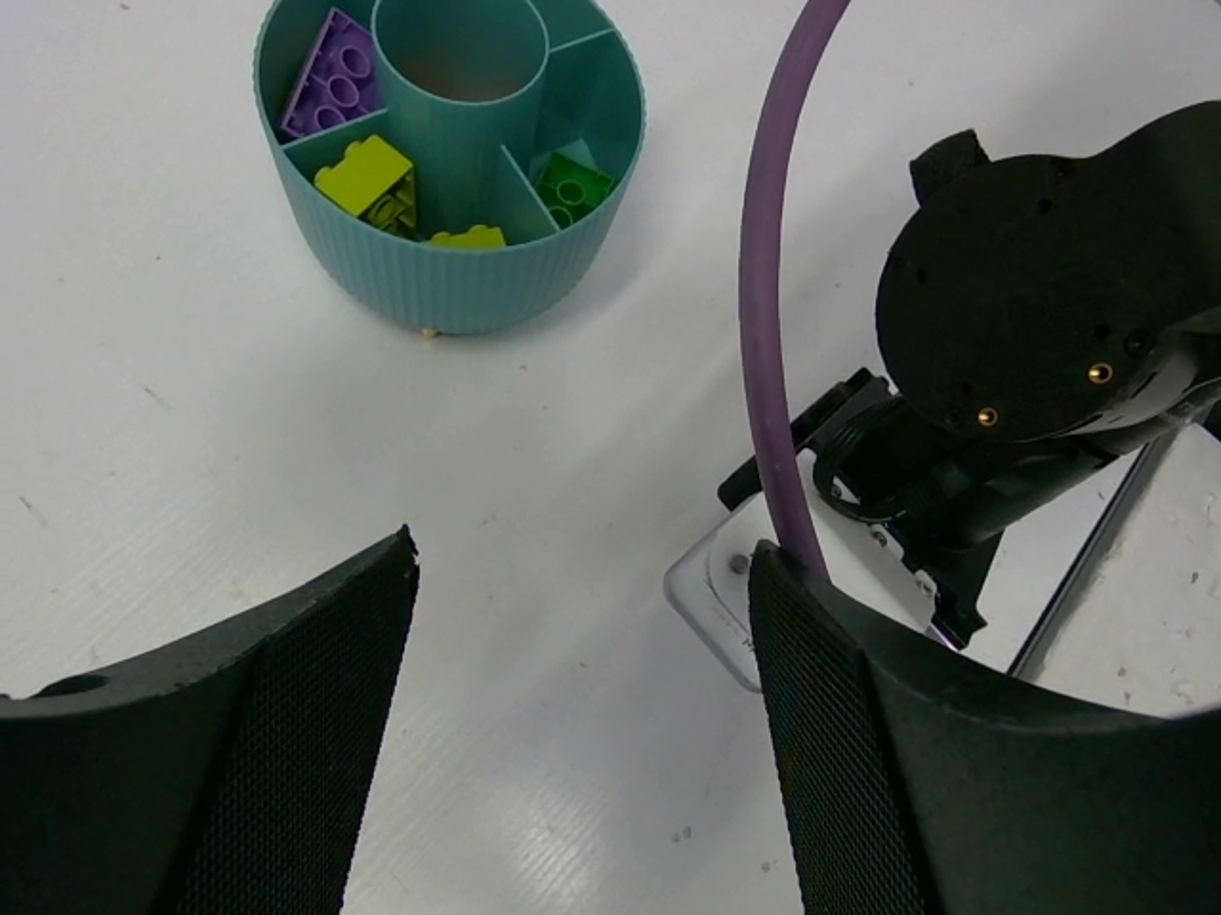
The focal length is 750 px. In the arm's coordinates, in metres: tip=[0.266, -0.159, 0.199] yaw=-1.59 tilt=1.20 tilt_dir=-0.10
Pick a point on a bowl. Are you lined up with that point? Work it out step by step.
Bowl: at (460, 286)
Where the gripper would land if lowered straight down: (511, 630)
Offset right in the picture ≈ -0.030 m
Offset up in the picture ≈ 0.125 m
Picture right, in the arm's axes = (cos(yaw), sin(yaw)) = (cos(-1.59), sin(-1.59)) = (-0.019, -1.000)
Picture up, in the arm's axes = (-sin(yaw), cos(yaw)) = (1.000, -0.019)
Move = offset right · picture right + offset up · picture up = -0.030 · (-0.019, -1.000) + 0.125 · (1.000, -0.019) = (0.126, 0.028) m
Target = tip + move = (0.266, -0.159) + (0.126, 0.028) = (0.392, -0.131) m
Distance to move = √(0.126² + 0.028²) = 0.129 m
Lined up (within 0.02 m)? 0.129 ≥ 0.02, so no
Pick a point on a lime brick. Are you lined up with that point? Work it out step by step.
Lime brick: at (367, 182)
Where the gripper would land if lowered straight down: (511, 630)
Offset right in the picture ≈ -0.067 m
Offset up in the picture ≈ 0.151 m
Picture right, in the arm's axes = (cos(yaw), sin(yaw)) = (cos(-1.59), sin(-1.59)) = (-0.019, -1.000)
Picture up, in the arm's axes = (-sin(yaw), cos(yaw)) = (1.000, -0.019)
Move = offset right · picture right + offset up · picture up = -0.067 · (-0.019, -1.000) + 0.151 · (1.000, -0.019) = (0.152, 0.064) m
Target = tip + move = (0.266, -0.159) + (0.152, 0.064) = (0.418, -0.095) m
Distance to move = √(0.152² + 0.064²) = 0.165 m
Lined up (within 0.02 m)? 0.165 ≥ 0.02, so no
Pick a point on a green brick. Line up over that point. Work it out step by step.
Green brick: at (575, 185)
Where the gripper would land if lowered straight down: (511, 630)
Offset right in the picture ≈ 0.015 m
Offset up in the picture ≈ 0.193 m
Picture right, in the arm's axes = (cos(yaw), sin(yaw)) = (cos(-1.59), sin(-1.59)) = (-0.019, -1.000)
Picture up, in the arm's axes = (-sin(yaw), cos(yaw)) = (1.000, -0.019)
Move = offset right · picture right + offset up · picture up = 0.015 · (-0.019, -1.000) + 0.193 · (1.000, -0.019) = (0.193, -0.019) m
Target = tip + move = (0.266, -0.159) + (0.193, -0.019) = (0.459, -0.178) m
Distance to move = √(0.193² + (-0.019)²) = 0.194 m
Lined up already (within 0.02 m)? 0.194 ≥ 0.02, so no
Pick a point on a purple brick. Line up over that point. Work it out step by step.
Purple brick: at (329, 79)
Where the gripper would land if lowered straight down: (511, 630)
Offset right in the picture ≈ -0.090 m
Offset up in the picture ≈ 0.211 m
Picture right, in the arm's axes = (cos(yaw), sin(yaw)) = (cos(-1.59), sin(-1.59)) = (-0.019, -1.000)
Picture up, in the arm's axes = (-sin(yaw), cos(yaw)) = (1.000, -0.019)
Move = offset right · picture right + offset up · picture up = -0.090 · (-0.019, -1.000) + 0.211 · (1.000, -0.019) = (0.213, 0.086) m
Target = tip + move = (0.266, -0.159) + (0.213, 0.086) = (0.479, -0.073) m
Distance to move = √(0.213² + 0.086²) = 0.230 m
Lined up already (within 0.02 m)? 0.230 ≥ 0.02, so no
